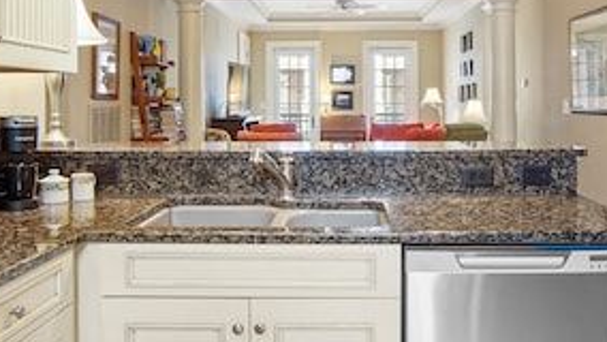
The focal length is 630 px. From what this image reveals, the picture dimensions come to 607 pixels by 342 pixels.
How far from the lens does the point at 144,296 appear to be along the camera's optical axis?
1819 mm

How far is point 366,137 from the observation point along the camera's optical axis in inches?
320

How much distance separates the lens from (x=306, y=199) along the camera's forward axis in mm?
2231

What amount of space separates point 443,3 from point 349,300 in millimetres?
7813

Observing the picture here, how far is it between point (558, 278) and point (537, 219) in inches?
8.0

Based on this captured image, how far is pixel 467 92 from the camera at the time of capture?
9570mm

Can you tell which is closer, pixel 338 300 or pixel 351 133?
pixel 338 300

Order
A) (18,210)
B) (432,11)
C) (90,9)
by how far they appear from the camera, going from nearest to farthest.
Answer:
(18,210) → (90,9) → (432,11)

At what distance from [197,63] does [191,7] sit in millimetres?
578

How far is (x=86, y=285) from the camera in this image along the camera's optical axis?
72.3 inches

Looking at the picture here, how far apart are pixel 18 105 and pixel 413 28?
31.2 feet

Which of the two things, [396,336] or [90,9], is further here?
[90,9]

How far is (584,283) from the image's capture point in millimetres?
1692

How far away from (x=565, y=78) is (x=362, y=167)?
3.56 m

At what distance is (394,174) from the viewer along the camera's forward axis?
2287 mm

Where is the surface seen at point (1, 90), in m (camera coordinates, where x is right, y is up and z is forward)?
(-1.17, 0.32, 2.51)

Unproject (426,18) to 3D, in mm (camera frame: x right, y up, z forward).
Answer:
(2126, 2632, 10453)

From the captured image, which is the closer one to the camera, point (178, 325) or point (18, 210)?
point (178, 325)

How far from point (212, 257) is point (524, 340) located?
34.4 inches

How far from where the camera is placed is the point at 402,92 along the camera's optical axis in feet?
38.0

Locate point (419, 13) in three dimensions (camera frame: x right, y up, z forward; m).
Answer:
(1.98, 2.66, 10.29)

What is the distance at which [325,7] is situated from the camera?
32.8ft

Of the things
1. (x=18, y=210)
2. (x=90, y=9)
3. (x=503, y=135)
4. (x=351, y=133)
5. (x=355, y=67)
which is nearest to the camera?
(x=18, y=210)
